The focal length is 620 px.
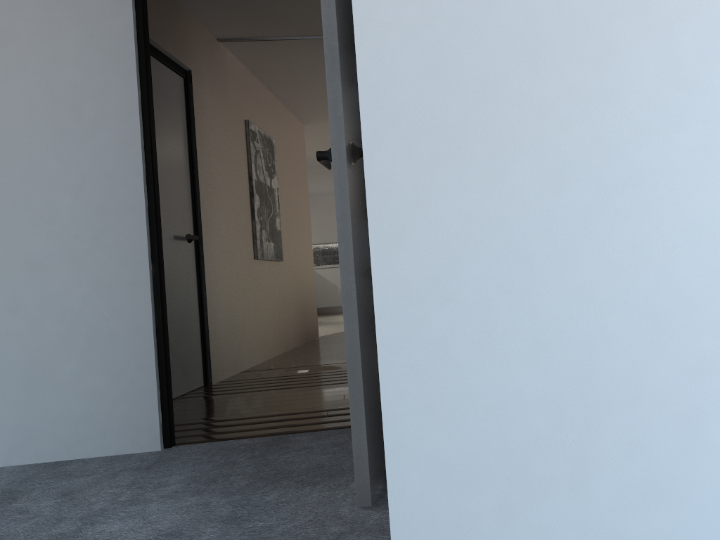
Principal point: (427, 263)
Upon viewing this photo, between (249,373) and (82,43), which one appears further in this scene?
(249,373)

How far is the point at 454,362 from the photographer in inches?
41.3

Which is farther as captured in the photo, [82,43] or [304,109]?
[304,109]

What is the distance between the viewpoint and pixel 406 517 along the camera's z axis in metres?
1.05

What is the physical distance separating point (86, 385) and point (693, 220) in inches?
90.3

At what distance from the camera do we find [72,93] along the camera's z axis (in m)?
2.42

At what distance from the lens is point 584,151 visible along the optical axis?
1049 millimetres

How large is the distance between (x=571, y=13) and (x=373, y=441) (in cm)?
122

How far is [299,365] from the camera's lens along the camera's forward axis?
15.6 feet

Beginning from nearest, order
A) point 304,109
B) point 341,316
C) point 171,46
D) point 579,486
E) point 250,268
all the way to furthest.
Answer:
point 579,486 → point 171,46 → point 250,268 → point 304,109 → point 341,316

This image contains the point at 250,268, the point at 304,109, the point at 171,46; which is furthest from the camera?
the point at 304,109

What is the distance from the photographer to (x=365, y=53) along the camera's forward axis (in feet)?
3.50

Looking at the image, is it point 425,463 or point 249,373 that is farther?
point 249,373

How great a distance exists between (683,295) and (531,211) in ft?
0.95

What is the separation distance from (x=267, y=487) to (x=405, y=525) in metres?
0.97

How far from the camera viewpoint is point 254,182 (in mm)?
5175

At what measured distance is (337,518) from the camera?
1584 millimetres

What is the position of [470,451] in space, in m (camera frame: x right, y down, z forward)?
(0.07, 0.32, 1.05)

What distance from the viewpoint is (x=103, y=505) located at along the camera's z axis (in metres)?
1.82

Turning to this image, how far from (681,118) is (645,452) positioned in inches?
22.2

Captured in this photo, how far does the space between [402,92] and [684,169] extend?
495 millimetres

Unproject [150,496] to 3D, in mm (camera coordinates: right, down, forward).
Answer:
(-838, 703, 1867)

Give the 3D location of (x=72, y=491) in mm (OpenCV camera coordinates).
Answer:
(-1139, 728, 1981)
